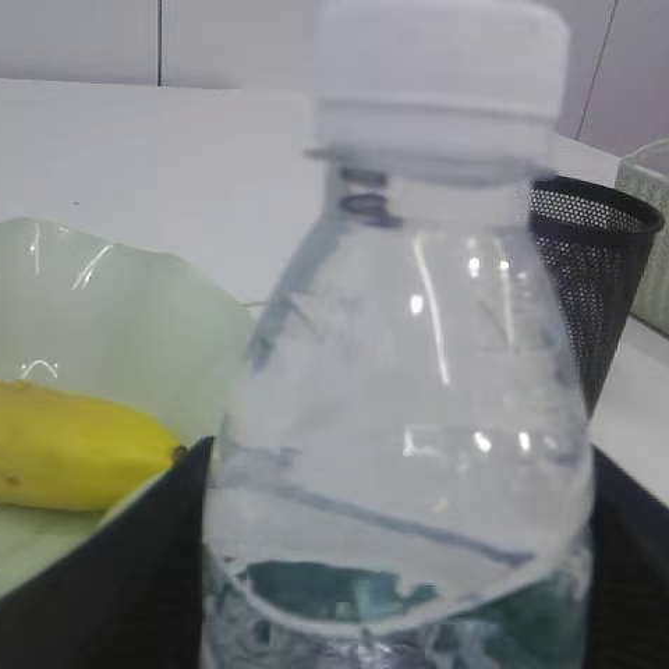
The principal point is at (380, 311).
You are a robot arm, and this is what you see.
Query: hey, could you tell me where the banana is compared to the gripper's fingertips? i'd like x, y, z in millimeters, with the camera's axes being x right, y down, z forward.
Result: (-119, 10, 100)
